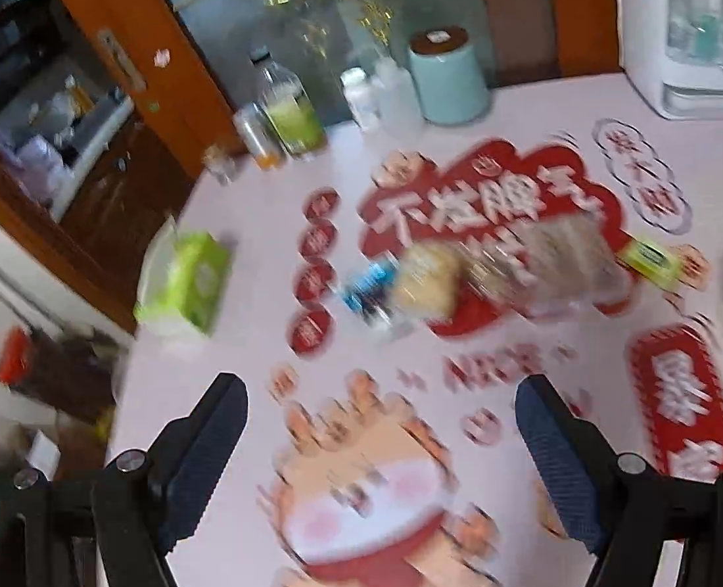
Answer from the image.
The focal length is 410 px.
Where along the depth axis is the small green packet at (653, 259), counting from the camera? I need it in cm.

I'd estimate 32.9 cm.

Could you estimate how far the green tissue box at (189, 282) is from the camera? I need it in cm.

Depth: 46.9 cm.

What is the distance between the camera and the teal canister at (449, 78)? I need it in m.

Around 0.490 m.

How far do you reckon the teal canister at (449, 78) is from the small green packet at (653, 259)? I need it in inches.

About 13.9 in.

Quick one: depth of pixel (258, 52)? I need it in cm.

Looks like 49.9 cm.

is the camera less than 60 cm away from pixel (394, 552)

yes

